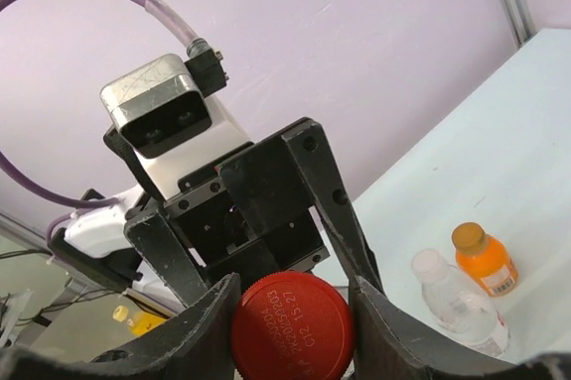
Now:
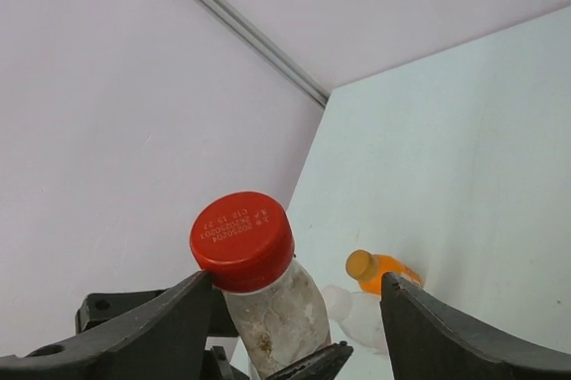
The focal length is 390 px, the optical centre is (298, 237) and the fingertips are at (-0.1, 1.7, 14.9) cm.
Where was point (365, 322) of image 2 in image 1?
[445, 295]
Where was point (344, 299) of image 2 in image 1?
[440, 268]
